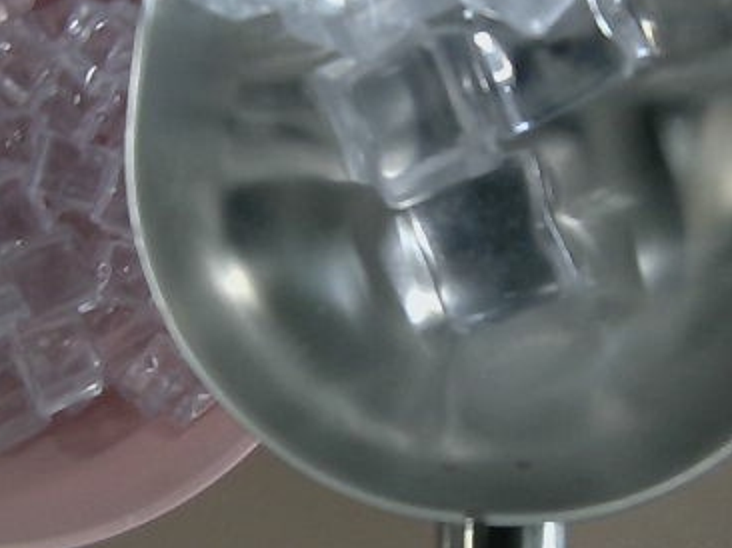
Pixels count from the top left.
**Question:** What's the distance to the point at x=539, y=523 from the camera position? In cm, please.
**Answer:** 11.1 centimetres.

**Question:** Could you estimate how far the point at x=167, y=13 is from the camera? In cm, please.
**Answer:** 13.2 centimetres.

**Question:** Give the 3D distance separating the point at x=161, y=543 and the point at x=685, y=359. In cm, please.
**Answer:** 24.9 centimetres.

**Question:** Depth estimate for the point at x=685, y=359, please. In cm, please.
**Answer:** 12.6 centimetres.

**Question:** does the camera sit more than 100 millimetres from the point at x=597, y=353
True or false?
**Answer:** True.

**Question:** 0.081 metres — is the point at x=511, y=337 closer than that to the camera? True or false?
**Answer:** False.

